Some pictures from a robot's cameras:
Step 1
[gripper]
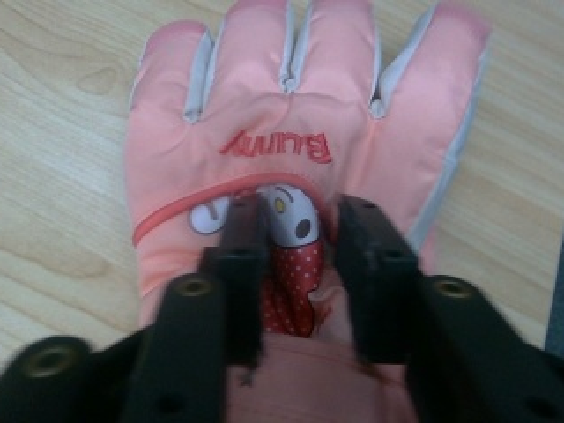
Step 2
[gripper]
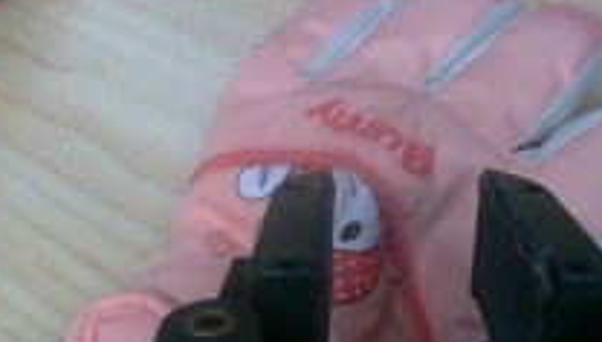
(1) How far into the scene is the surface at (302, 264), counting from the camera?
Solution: about 75 millimetres
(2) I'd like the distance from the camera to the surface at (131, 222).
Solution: about 178 millimetres
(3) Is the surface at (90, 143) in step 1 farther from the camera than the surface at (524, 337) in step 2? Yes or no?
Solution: yes
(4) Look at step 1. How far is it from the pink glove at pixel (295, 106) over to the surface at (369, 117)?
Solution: about 21 millimetres
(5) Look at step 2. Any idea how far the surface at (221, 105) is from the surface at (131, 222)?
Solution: about 41 millimetres
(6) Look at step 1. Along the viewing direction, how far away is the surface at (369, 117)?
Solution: about 104 millimetres
